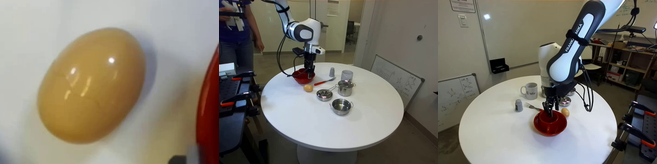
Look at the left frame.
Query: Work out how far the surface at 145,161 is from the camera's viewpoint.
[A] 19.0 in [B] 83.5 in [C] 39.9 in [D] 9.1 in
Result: D
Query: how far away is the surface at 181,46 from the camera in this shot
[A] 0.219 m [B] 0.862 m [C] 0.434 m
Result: A
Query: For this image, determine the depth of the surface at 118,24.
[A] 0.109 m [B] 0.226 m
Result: B
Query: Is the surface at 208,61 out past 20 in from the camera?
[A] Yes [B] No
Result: B
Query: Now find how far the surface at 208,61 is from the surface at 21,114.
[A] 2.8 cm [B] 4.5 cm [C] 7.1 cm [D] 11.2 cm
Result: D
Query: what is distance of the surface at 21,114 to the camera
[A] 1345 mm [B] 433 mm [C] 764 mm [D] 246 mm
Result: D
